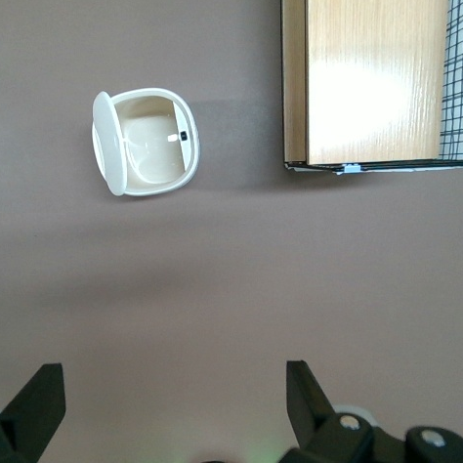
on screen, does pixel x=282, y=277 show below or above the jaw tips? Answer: above
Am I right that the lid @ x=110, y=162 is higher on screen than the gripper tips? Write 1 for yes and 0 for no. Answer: 1
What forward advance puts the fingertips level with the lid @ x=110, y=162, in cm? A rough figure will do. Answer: 31
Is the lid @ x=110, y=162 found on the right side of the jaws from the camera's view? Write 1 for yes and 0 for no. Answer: 0
